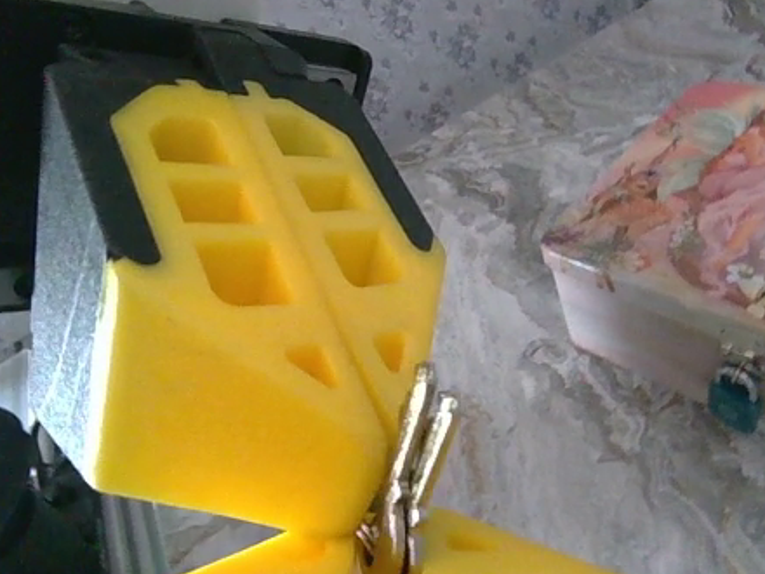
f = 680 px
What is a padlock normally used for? Locking things shut
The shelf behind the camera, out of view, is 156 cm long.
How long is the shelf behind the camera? 156 cm
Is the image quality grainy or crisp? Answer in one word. Grainy
Quick check: width of the padlock near (x=732, y=390)? Answer in inches. A rough figure will do. Return JSON. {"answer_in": 1}
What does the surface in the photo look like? It is a grey and beige surface with a marble-like pattern.
